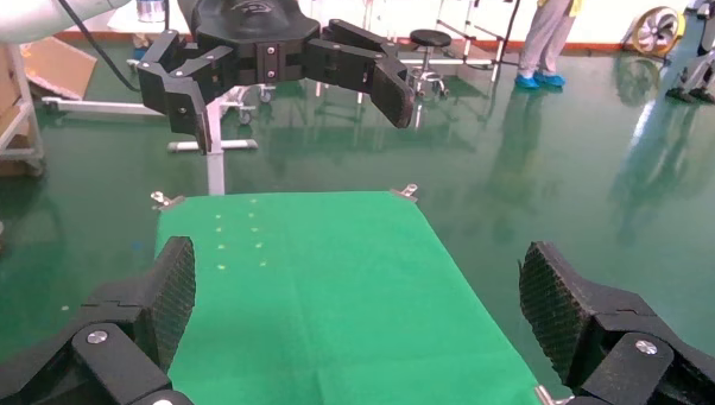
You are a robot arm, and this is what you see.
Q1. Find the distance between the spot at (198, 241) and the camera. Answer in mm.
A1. 1088 mm

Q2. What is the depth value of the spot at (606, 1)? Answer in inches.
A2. 213 in

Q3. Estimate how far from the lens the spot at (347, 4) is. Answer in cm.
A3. 439 cm

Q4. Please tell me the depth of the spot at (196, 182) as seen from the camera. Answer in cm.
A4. 259 cm

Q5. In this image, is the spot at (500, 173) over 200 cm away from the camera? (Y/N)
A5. Y

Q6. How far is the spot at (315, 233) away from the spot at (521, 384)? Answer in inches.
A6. 21 in

